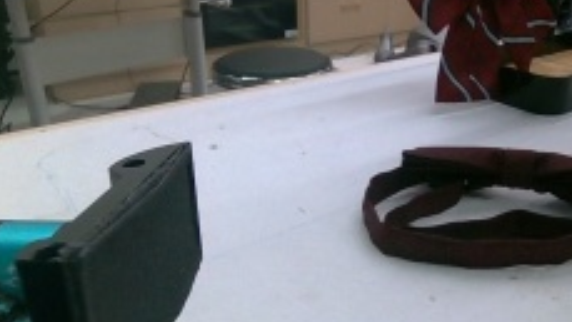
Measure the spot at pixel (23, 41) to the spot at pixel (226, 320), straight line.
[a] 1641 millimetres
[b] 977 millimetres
a
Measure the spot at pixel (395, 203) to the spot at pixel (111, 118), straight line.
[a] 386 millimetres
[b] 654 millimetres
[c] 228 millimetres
c
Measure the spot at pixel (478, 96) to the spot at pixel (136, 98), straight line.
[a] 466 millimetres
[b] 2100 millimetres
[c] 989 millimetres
b
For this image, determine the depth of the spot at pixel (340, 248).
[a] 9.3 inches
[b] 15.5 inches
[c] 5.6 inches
a
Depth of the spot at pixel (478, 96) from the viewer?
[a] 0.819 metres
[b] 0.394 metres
b
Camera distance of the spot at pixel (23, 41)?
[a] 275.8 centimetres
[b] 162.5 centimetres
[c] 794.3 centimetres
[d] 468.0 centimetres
b
